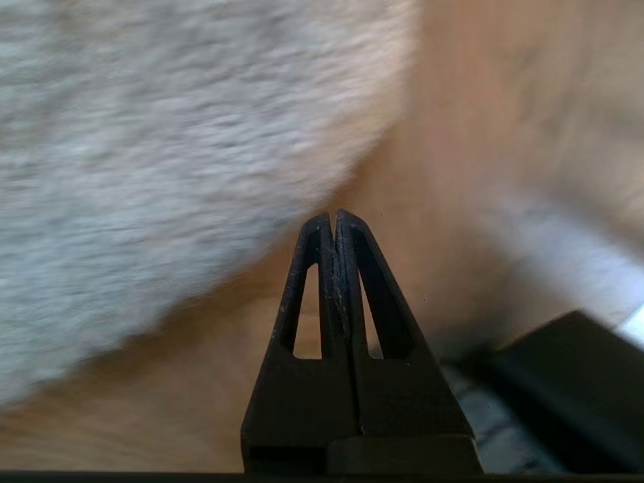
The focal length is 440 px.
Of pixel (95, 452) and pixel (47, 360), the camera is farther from pixel (95, 452).
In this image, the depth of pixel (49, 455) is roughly 18.2 cm.
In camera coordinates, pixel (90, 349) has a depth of 15.7 cm.
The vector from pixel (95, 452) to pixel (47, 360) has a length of 7.8 cm.
